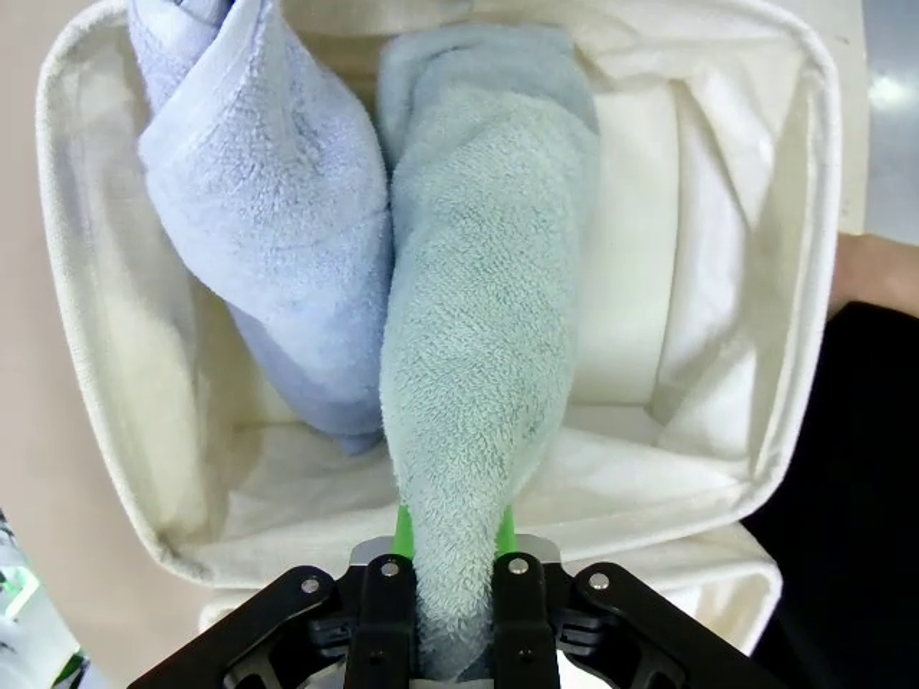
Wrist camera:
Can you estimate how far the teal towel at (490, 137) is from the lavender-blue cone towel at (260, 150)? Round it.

Best guess: 3 in.

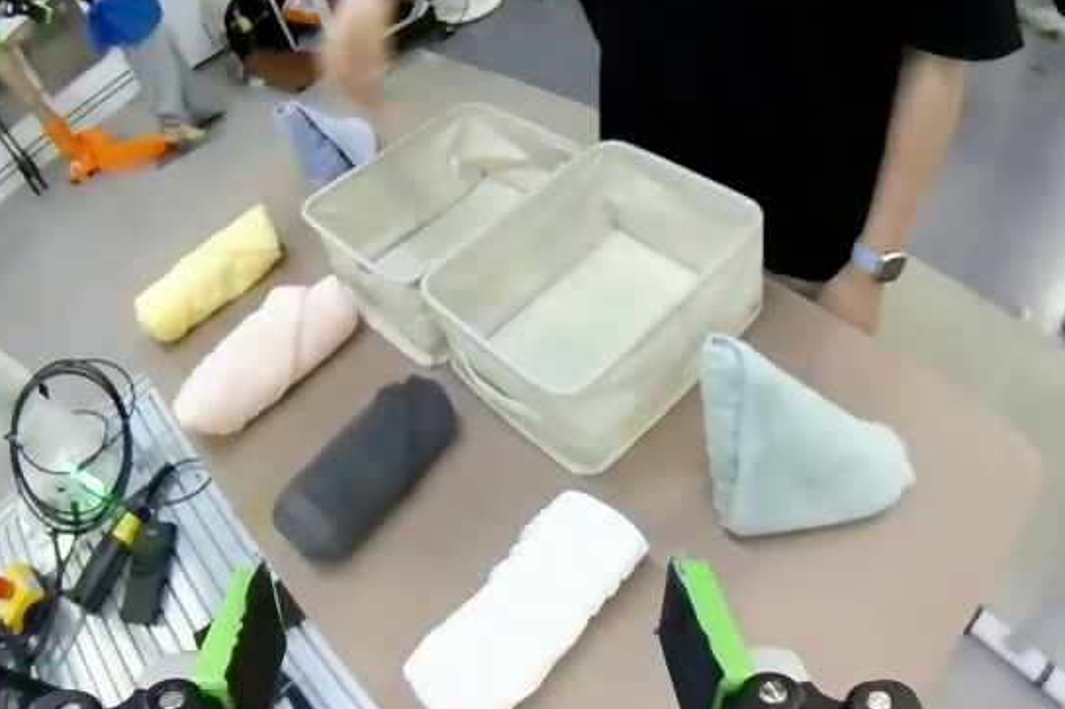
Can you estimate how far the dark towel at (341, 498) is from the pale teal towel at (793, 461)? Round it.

Best guess: 15 in.

